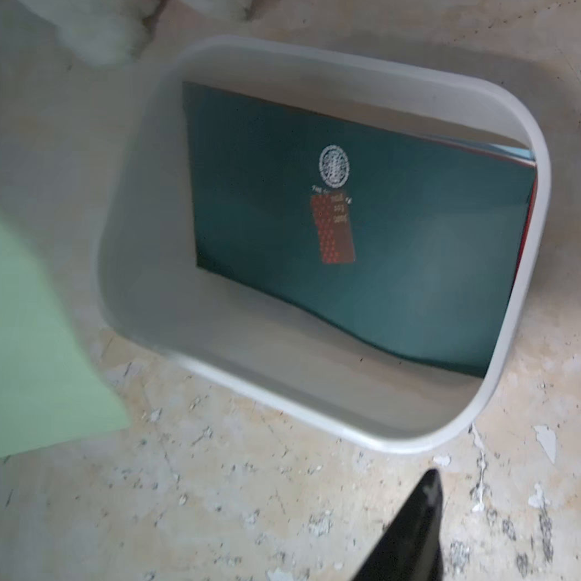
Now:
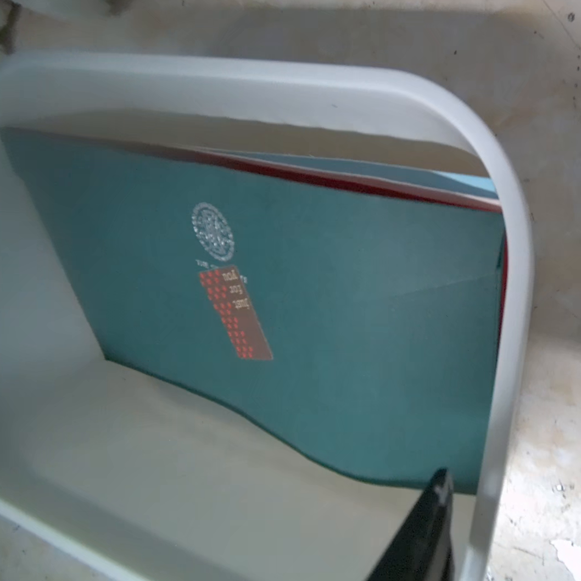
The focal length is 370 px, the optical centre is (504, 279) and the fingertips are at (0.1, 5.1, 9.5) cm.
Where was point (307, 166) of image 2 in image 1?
[407, 131]
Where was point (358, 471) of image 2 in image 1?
[400, 350]
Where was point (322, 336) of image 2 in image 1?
[395, 246]
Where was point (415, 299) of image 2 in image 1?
[468, 222]
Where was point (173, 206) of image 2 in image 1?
[307, 146]
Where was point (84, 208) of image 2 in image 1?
[231, 143]
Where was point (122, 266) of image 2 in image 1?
[249, 187]
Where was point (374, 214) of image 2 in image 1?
[457, 162]
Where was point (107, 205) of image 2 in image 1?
[251, 143]
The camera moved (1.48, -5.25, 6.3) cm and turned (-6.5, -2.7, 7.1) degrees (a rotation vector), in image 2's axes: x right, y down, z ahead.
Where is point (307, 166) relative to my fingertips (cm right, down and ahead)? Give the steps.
Same point in image 1: (407, 131)
Lens distortion: small
Without the rotation = (407, 131) rotated by (6.5, 2.7, -7.1) degrees = (400, 95)
Shift in x = 400 − 307 = 93 px
Pixels from centre = 400 − 504 = -104 px
Depth = (focal length × move right − pixels from centre × move ahead) / shift = (370 × 1.48 − (-104) × 6.3) / 93 = (547.6 − (-655.2)) / 93 = 1202.8 / 93 = 12.9 cm
Right of the camera ≈ -6.9 cm
Down from the camera ≈ -3.7 cm
Offset = (right, down, depth) − fingertips = (-6.9, -3.7, 12.9) − (0.1, 5.1, 9.5) = (-7.0, -8.8, 3.4) cm
Between the fingers? no
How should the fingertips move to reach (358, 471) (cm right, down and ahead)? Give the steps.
Same point in image 1: (400, 350)
Lens distortion: small
Without the rotation = (400, 350) rotated by (6.5, 2.7, -7.1) degrees = (427, 318)
Shift in y = 318 − 471 = -153 px
Pixels from centre = 318 − 279 = 39 px
Depth = (focal length × move down − pixels from centre × move ahead) / shift = (370 × (-5.25) − 39 × 6.3) / (-153) = (-1942.5 − 245.7) / (-153) = -2188.2 / (-153) = 14.3 cm
Right of the camera ≈ -5.7 cm
Down from the camera ≈ 6.9 cm
Offset = (right, down, depth) − fingertips = (-5.7, 6.9, 14.3) − (0.1, 5.1, 9.5) = (-5.8, 1.8, 4.8) cm
Between the fingers? no
